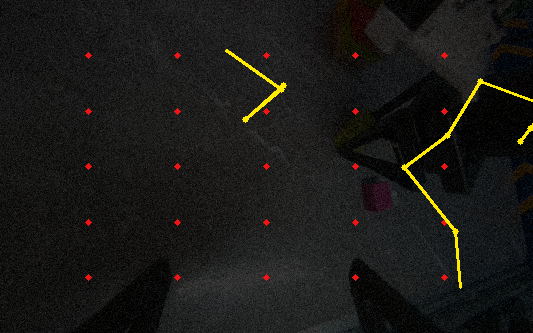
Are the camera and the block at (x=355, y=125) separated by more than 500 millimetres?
Nope.
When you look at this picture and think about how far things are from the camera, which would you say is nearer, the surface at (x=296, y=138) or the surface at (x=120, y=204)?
The surface at (x=120, y=204).
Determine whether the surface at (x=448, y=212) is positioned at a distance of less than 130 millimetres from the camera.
Nope.
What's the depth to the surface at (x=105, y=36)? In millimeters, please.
About 141 millimetres.
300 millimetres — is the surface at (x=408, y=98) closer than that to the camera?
Yep.
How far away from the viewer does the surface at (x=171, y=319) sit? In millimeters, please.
About 137 millimetres.
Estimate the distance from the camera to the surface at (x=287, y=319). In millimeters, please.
About 173 millimetres.
